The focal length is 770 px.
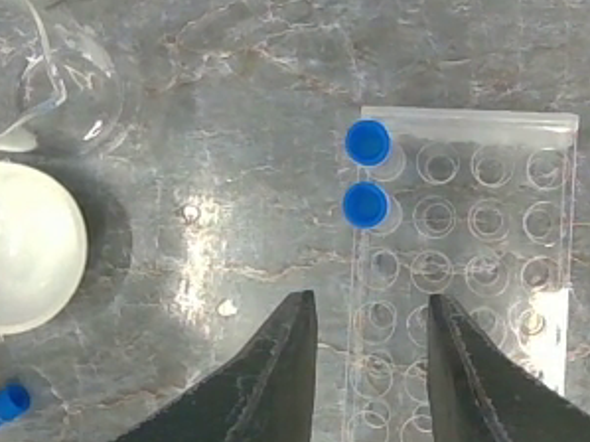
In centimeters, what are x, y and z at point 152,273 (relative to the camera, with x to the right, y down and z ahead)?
(-5.6, 2.1, 31.9)

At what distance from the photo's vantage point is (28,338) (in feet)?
1.082

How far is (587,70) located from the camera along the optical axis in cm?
28.4

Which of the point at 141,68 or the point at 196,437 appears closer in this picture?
the point at 196,437

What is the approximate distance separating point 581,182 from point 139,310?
0.597 feet

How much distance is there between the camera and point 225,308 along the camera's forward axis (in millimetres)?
312

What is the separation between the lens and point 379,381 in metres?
0.299

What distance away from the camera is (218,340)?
0.313 meters

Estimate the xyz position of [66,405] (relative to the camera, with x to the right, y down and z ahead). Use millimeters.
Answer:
(-92, 75, 326)

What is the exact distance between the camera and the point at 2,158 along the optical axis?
33.3 cm

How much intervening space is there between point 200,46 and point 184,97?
0.022 meters

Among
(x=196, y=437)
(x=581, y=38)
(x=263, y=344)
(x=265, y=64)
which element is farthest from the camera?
(x=265, y=64)

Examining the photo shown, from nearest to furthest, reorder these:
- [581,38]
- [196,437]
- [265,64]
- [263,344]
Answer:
[196,437]
[263,344]
[581,38]
[265,64]

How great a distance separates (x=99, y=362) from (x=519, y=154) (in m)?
0.187

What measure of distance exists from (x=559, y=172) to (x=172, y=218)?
0.154 meters

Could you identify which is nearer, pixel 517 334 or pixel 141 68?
pixel 517 334

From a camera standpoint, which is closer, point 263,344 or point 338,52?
point 263,344

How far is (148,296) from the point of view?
0.319 meters

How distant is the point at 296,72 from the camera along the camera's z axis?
1.011 ft

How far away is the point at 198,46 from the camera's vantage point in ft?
1.039

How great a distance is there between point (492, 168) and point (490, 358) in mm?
198

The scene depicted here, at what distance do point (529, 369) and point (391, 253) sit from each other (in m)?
0.069

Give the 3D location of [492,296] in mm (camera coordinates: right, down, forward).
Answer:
(76, 29, 290)
